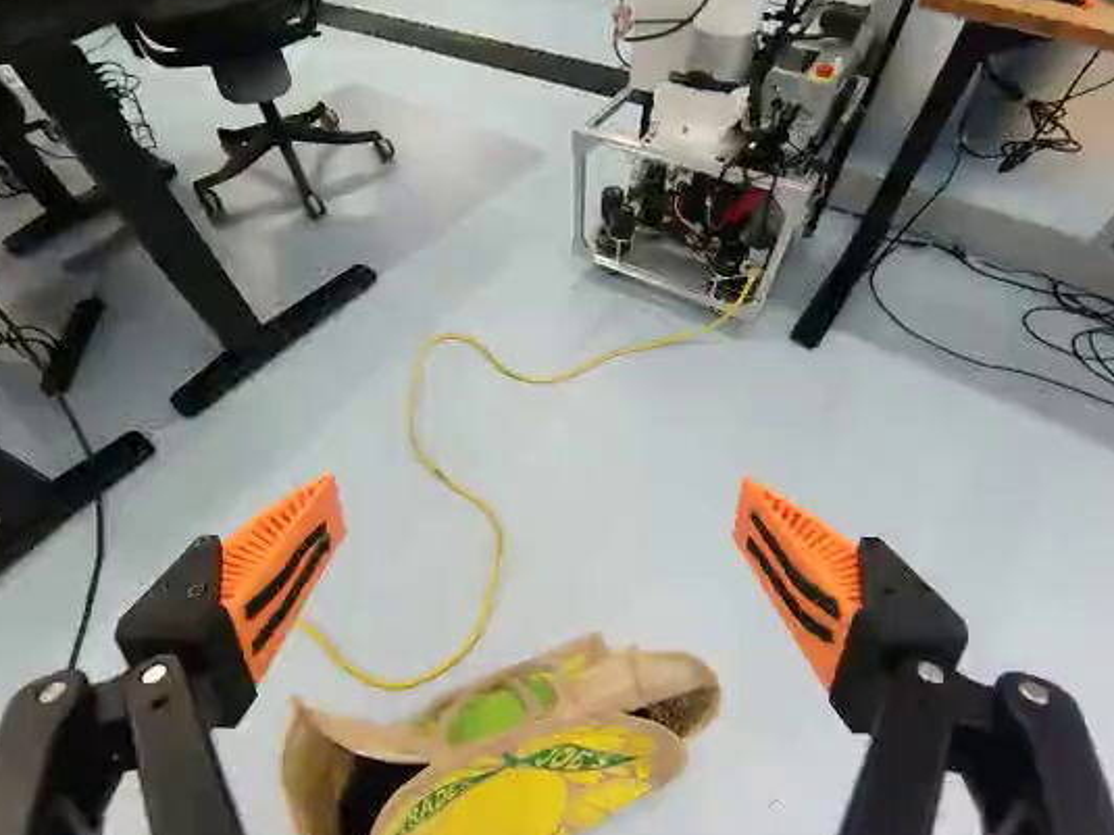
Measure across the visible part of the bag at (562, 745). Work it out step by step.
Real size: about 43.8 cm
Edges: (289, 808), (716, 711)
Size in pixels = sqrt((716 - 289)^2 + (808 - 711)^2) = 438 px
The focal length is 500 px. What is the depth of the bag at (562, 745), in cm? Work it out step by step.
Depth = focal length * real size / size in pixels = 500 * 43.8 / 438 = 50.0 cm
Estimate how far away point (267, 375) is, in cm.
123.1
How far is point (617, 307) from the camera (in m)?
1.301
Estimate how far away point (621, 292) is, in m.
1.332
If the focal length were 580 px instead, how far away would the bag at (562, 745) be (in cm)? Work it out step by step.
Depth = focal length * real size / size in pixels = 580 * 43.8 / 438 = 58.0 cm
